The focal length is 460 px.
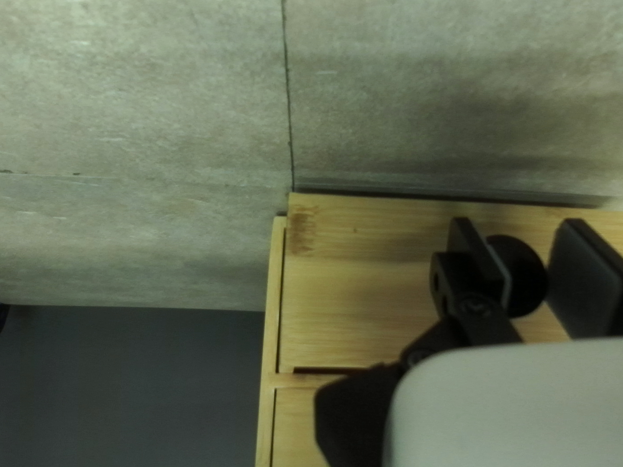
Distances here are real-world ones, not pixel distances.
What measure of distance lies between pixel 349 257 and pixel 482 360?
119 millimetres

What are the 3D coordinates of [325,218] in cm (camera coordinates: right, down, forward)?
(0.6, -0.7, 20.0)

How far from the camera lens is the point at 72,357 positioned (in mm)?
501

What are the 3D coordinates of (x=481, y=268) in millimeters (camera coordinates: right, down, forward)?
(46, 10, 124)

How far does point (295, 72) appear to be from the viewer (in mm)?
138

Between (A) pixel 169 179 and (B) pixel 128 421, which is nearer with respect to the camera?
(A) pixel 169 179

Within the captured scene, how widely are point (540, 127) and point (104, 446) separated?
50.3cm

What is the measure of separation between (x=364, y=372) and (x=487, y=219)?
0.13 m

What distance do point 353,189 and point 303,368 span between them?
0.08m

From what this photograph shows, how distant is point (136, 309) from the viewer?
1.677 ft

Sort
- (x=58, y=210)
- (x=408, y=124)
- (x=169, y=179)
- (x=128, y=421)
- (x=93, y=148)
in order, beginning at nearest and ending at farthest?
(x=408, y=124) < (x=93, y=148) < (x=169, y=179) < (x=58, y=210) < (x=128, y=421)

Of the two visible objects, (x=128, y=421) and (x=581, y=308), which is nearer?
(x=581, y=308)

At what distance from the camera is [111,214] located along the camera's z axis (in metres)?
0.25

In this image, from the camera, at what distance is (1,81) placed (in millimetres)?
149

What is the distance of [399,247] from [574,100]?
0.280 ft

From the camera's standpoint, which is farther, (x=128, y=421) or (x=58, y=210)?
(x=128, y=421)

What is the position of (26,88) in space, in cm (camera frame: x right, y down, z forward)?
(-9.1, -4.6, 15.2)

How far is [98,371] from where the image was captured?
499 millimetres

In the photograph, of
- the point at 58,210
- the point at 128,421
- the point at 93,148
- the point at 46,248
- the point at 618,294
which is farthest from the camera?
the point at 128,421

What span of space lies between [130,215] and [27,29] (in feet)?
0.44

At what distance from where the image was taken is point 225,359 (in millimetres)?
502

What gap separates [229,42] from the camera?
0.416ft

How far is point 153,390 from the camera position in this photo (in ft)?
1.62
